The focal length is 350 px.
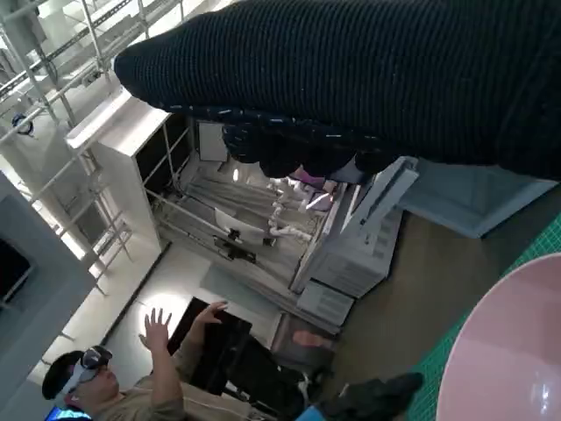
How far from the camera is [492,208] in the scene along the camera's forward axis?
181.5cm

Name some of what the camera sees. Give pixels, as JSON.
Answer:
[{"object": "headset", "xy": [95, 357]}]

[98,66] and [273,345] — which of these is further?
[273,345]

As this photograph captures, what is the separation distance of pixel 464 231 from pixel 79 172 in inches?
115.22

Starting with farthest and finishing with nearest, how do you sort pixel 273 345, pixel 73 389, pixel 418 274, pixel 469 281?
pixel 273 345
pixel 418 274
pixel 469 281
pixel 73 389

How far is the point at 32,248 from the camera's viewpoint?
108.19 inches

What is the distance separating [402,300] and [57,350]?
351.8cm

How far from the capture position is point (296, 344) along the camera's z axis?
385.9 centimetres

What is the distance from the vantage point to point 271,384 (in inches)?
97.94

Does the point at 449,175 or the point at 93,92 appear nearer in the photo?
the point at 449,175

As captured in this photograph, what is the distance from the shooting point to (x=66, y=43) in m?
2.426

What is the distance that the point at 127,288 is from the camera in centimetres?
410.1

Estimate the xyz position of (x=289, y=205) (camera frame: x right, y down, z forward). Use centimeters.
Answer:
(12.5, -4.3, 431.7)

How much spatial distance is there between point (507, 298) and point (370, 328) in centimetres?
291.5

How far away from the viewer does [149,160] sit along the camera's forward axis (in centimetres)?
388.6

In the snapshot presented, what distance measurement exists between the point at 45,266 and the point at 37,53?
1.729 meters

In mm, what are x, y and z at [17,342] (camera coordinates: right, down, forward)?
(-2078, 1058, 2793)

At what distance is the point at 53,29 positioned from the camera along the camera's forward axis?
2.452 m
